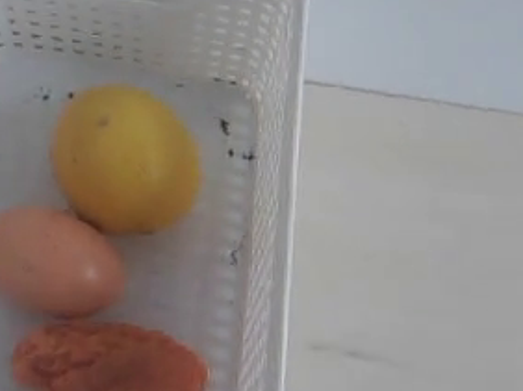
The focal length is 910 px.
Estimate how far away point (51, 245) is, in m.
0.346
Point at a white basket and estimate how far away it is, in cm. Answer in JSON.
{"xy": [25, 6], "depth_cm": 39.0}
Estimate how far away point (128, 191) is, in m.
0.357
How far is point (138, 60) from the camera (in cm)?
42.0
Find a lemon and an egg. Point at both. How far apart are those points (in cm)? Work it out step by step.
Lemon: at (123, 151), depth ~ 35.3 cm
Egg: at (41, 256), depth ~ 34.4 cm
Difference across the image ~ 4.9 cm
Depth difference = 35.3 - 34.4 = 0.9 cm
Distance = sqrt(difference across the image**2 + depth difference**2) = sqrt(4.9**2 + 0.9**2) = 5.0 cm
